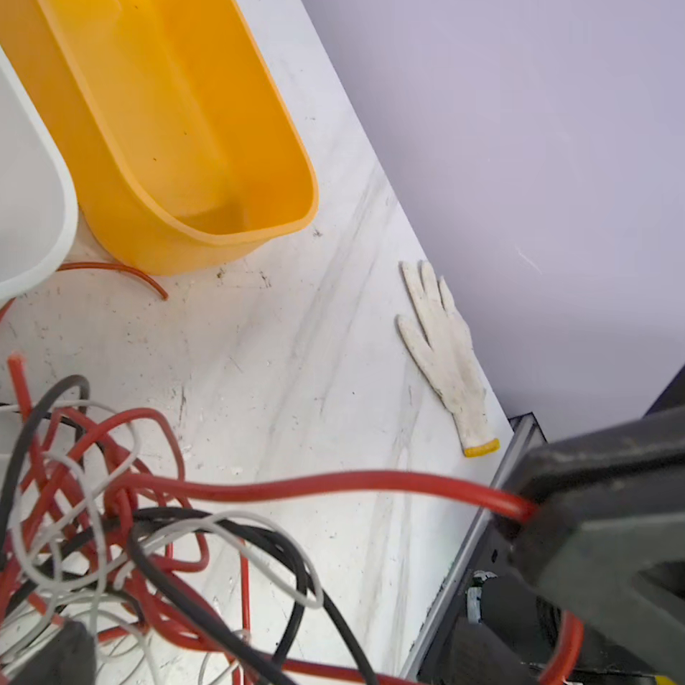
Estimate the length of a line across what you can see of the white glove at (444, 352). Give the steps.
Actual size ≈ 21.6 cm
Endpoints: (400, 264), (494, 450)
Size in the image = √((494 − 400)² + (450 − 264)²) = 208 px
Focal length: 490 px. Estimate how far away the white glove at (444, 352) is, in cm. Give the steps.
Depth = focal length × actual size ÷ size in the image = 490 × 21.6 ÷ 208 = 50.9 cm
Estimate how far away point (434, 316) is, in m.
0.544
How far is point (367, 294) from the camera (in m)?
0.472
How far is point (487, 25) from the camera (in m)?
0.536
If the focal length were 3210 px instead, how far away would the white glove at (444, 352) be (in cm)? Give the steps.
Depth = focal length × actual size ÷ size in the image = 3210 × 21.6 ÷ 208 = 333.3 cm
